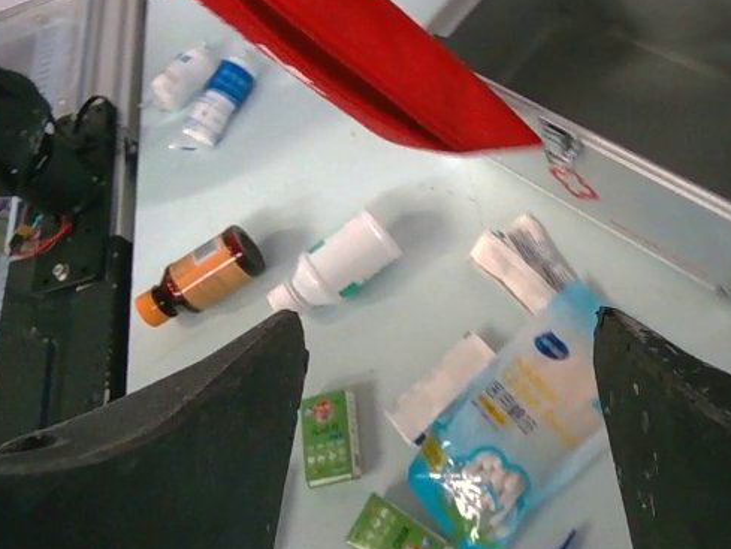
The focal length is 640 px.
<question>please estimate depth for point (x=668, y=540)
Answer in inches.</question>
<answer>3.8 in</answer>
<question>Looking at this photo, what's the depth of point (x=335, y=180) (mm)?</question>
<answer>551 mm</answer>
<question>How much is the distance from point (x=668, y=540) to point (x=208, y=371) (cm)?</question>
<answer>7.8 cm</answer>
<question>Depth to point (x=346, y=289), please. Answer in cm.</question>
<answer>48.0 cm</answer>
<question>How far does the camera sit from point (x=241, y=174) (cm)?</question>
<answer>59.2 cm</answer>
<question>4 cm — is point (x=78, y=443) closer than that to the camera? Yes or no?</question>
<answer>No</answer>
